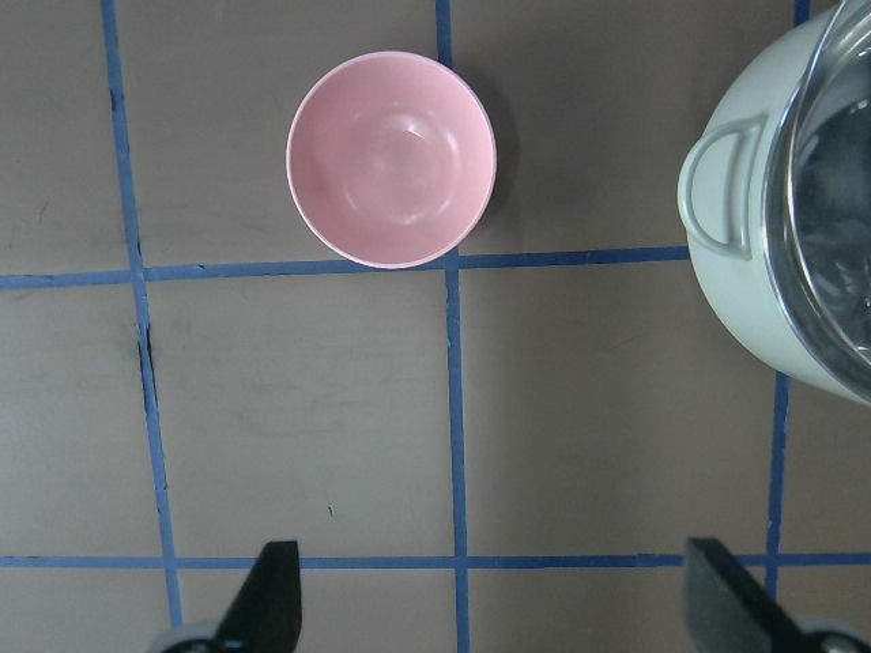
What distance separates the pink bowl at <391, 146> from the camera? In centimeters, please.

44 cm from the camera.

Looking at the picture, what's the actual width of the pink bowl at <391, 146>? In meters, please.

My estimate is 0.13 m.

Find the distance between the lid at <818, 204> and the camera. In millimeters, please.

Close to 408 mm.

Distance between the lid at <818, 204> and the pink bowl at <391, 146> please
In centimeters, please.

29 cm or so.

